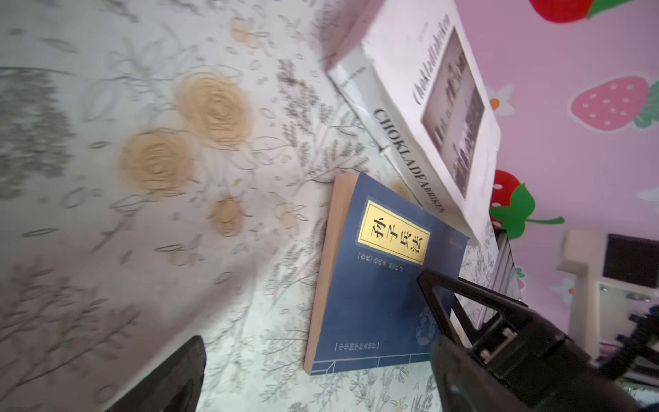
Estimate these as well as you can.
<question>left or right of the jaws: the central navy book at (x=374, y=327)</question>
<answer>Right, no doubt.</answer>
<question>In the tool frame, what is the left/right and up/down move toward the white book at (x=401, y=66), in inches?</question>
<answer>The in-plane displacement from the gripper axis to the white book at (x=401, y=66) amounts to 2.7 in right and 4.2 in up.</answer>
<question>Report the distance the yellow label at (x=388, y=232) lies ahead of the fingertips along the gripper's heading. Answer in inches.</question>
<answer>3.9 in.</answer>
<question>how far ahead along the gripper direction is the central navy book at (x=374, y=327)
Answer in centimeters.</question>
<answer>The central navy book at (x=374, y=327) is 6.4 cm ahead.</answer>
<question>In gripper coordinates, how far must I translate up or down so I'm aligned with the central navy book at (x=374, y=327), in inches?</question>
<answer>The gripper's vertical error to the central navy book at (x=374, y=327), expressed in its own frame, is 2.6 in down.</answer>
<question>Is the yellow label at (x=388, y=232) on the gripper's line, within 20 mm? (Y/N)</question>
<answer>N</answer>
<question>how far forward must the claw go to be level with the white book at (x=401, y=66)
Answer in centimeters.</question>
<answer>Around 15.2 cm to go.</answer>
